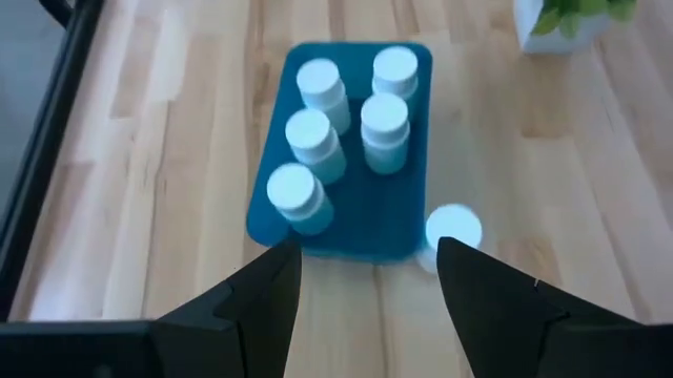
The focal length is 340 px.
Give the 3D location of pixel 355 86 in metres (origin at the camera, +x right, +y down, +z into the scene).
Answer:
(0.017, -0.109, 0.343)

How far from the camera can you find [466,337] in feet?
0.288

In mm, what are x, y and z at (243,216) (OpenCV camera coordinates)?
(-91, 21, 323)

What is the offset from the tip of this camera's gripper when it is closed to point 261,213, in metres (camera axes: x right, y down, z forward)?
(-0.067, -0.005, 0.141)

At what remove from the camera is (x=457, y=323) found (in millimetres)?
92

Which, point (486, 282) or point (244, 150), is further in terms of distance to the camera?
point (244, 150)

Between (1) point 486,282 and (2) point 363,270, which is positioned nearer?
(1) point 486,282

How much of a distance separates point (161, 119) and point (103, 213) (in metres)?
0.118

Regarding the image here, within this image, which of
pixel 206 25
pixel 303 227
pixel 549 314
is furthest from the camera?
pixel 206 25

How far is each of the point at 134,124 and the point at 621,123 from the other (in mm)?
494

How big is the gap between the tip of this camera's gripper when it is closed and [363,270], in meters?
0.186

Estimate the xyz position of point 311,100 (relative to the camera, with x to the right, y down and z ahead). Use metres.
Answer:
(-0.023, -0.079, 0.286)

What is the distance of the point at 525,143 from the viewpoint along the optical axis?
0.310 meters

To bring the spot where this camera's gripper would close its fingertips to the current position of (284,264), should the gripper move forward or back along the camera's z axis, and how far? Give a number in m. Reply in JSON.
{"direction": "back", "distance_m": 0.026}

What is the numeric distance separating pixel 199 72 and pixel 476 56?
1.019ft

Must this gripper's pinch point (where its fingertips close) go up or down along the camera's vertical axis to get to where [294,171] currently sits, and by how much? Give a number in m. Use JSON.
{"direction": "up", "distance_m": 0.036}

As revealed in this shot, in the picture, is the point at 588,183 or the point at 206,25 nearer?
the point at 588,183

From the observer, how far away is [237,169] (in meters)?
0.343

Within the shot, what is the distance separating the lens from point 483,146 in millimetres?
315

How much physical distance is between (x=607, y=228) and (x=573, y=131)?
0.299 ft

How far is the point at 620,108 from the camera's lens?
1.011ft

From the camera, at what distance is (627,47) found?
33.1 centimetres

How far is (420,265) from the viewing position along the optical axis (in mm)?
284

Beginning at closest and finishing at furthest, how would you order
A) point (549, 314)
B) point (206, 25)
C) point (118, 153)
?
1. point (549, 314)
2. point (118, 153)
3. point (206, 25)

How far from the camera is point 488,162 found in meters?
0.308

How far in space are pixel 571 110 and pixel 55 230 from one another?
52.3cm

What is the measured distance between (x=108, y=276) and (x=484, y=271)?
0.354 meters
